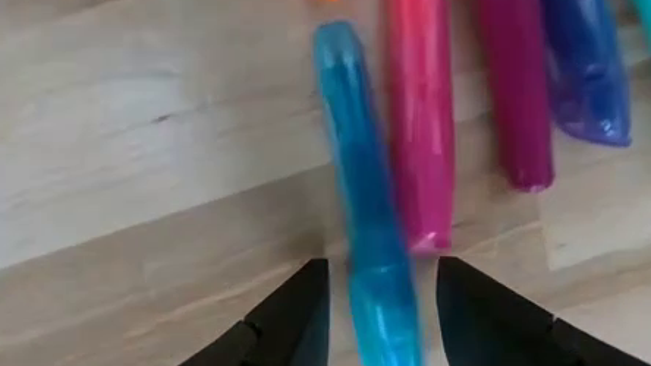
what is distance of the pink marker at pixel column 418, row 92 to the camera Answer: 0.097 m
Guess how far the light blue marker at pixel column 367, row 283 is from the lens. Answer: 0.103 m
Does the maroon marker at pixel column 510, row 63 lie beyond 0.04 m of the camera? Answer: Yes
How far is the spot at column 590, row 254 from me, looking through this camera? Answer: 0.118 m
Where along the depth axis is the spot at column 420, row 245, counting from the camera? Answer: 0.104 m
